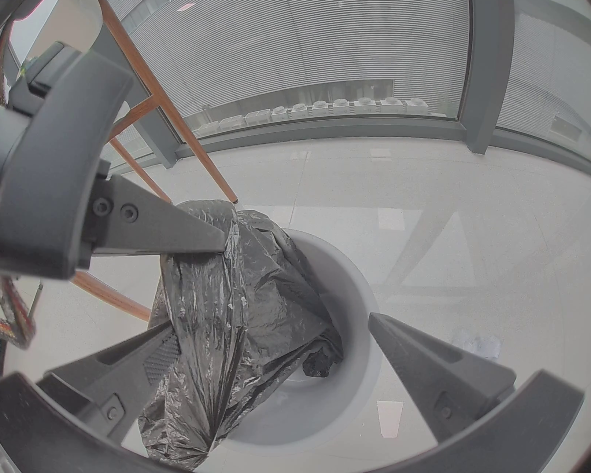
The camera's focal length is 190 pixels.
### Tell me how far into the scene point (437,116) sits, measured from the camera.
59.4 centimetres.

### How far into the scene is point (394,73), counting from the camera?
51.3 centimetres.

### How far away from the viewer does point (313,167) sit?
63.5 centimetres.

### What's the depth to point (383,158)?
59.7 centimetres.

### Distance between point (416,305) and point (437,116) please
75.1 centimetres.

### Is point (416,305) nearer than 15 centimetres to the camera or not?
No.

